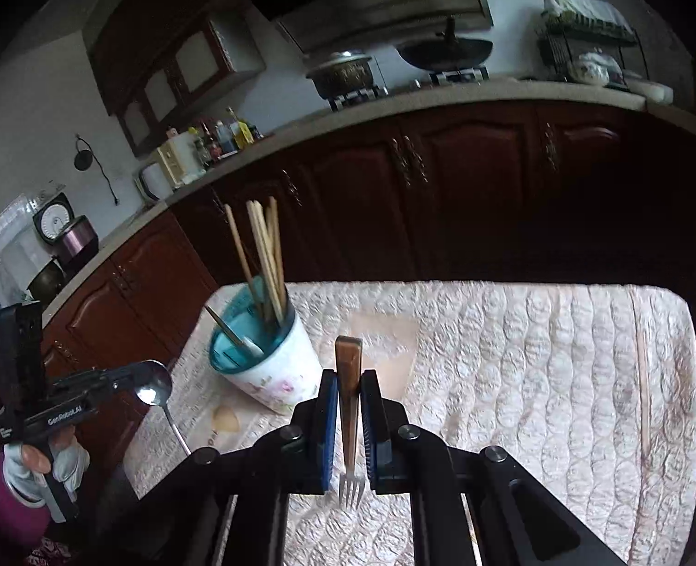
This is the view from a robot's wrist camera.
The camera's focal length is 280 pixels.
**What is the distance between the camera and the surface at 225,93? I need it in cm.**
Roughly 127.7 cm.

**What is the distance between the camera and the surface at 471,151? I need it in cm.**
Roughly 68.2 cm.

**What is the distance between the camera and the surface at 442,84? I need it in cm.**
Roughly 71.9 cm.

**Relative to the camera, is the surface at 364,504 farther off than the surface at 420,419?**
No.

